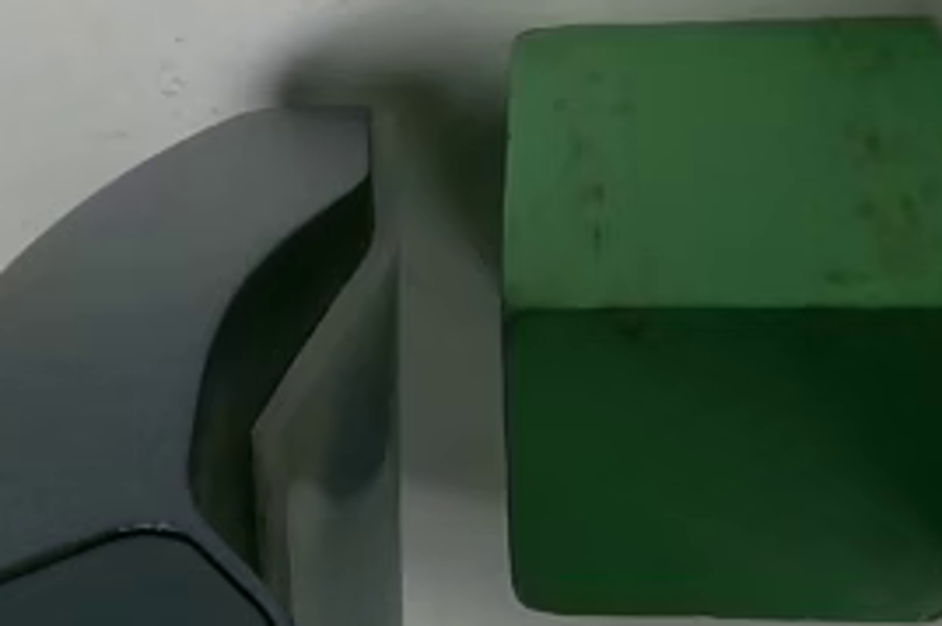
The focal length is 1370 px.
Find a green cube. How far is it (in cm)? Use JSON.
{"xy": [740, 313], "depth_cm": 9.7}
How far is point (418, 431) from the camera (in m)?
0.169
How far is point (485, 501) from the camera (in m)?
0.177
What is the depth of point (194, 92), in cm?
13.9
